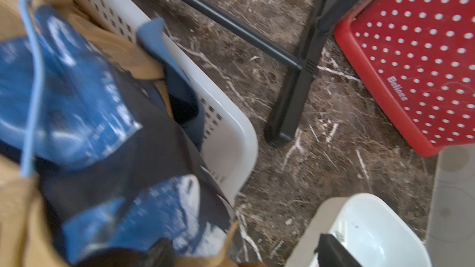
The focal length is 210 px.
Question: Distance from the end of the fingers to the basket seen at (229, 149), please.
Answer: 0.120 meters

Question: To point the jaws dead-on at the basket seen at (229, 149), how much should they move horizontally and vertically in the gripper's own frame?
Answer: 0.018 meters to the left; 0.024 meters down

